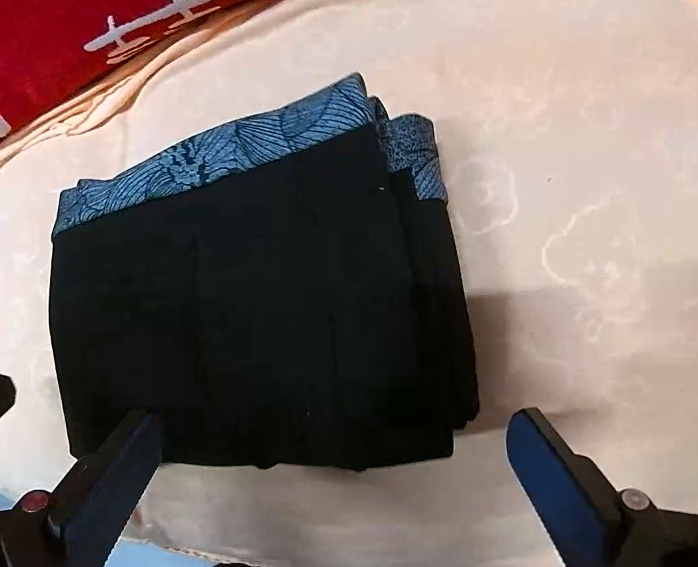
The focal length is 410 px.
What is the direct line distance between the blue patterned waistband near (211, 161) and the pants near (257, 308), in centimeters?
Roughly 9.4 cm
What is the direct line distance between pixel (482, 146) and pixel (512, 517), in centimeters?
Roughly 24.1 cm
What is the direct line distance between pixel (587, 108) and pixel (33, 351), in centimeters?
Roughly 55.4 cm
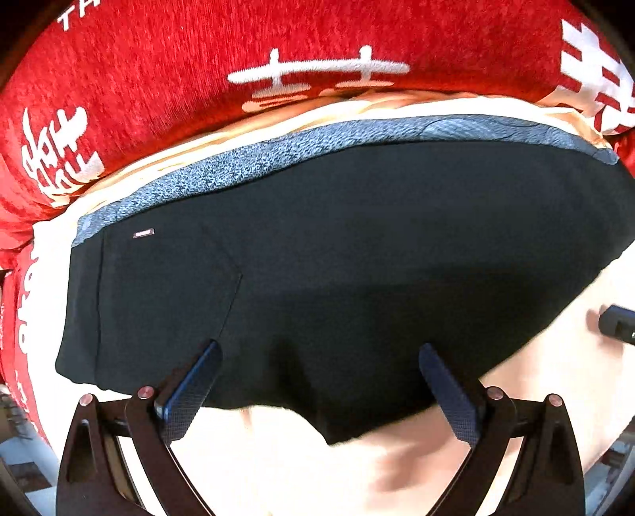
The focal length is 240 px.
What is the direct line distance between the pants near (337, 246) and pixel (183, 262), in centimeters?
Roughly 13.6 cm
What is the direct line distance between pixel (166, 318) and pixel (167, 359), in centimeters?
Roughly 3.6 cm
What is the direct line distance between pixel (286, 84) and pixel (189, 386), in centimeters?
Roughly 22.6 cm
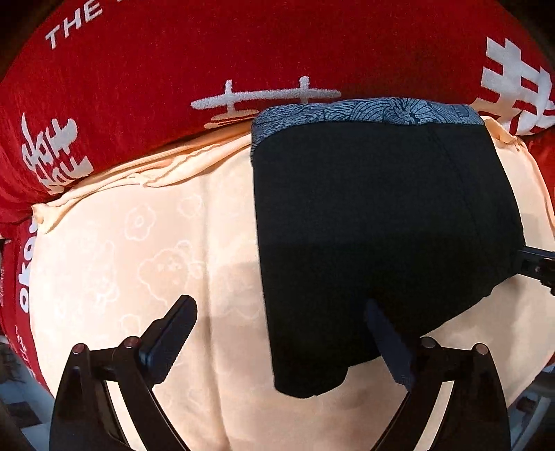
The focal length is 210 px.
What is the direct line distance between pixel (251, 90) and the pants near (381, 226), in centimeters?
Roughly 17.0 cm
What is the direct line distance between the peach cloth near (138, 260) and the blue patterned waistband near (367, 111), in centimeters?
Roughly 28.2 cm
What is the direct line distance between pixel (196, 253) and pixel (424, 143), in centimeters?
Roughly 25.2 cm
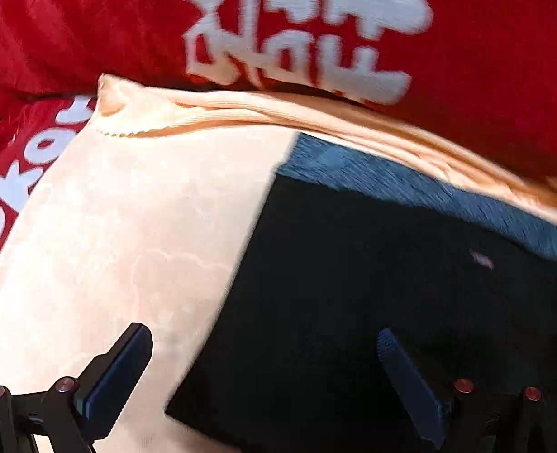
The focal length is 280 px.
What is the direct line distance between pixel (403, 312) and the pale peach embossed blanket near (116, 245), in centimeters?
Roughly 20.7 cm
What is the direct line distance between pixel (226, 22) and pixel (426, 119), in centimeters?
Roughly 18.3 cm
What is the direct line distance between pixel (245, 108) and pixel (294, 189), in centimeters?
Roughly 11.0 cm
